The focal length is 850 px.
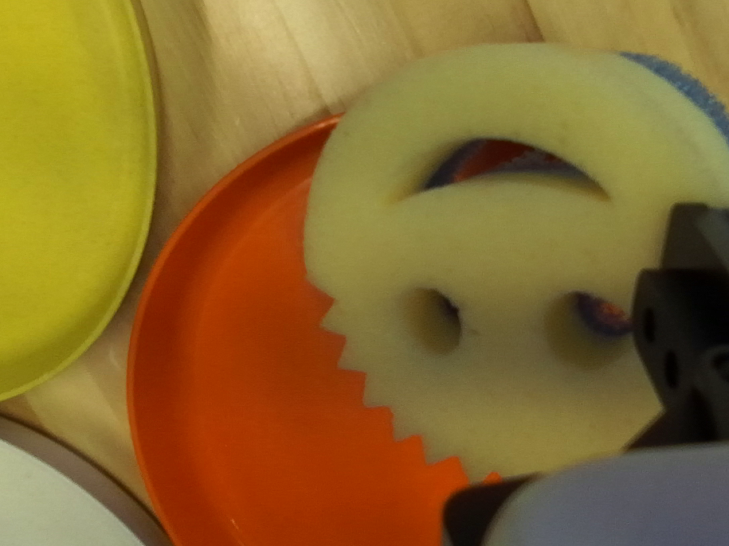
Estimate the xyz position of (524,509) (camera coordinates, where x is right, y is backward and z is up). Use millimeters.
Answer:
(14, -77, -21)

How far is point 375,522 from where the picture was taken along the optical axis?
1.079ft

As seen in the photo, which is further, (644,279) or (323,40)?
(323,40)

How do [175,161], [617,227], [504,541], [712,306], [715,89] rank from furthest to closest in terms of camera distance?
[175,161] → [715,89] → [617,227] → [712,306] → [504,541]

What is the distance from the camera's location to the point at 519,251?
16.8 cm

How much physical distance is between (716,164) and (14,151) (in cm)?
24.3

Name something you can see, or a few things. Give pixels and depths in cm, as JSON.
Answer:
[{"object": "orange-red plate", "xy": [253, 456], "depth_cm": 33.1}]

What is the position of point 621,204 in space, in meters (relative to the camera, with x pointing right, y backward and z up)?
(0.047, -0.155, 0.013)

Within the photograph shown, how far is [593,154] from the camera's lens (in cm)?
15.4

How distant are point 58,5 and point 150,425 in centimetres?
15.0

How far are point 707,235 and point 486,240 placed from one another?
0.046 m

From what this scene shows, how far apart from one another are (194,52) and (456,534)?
214 millimetres

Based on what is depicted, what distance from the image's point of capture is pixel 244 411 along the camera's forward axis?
0.324 m

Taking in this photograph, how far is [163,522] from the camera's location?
1.066 feet

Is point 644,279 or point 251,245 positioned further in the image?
point 251,245

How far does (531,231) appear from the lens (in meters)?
0.165

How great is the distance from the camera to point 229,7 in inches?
10.53

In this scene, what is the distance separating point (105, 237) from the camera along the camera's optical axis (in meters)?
0.308
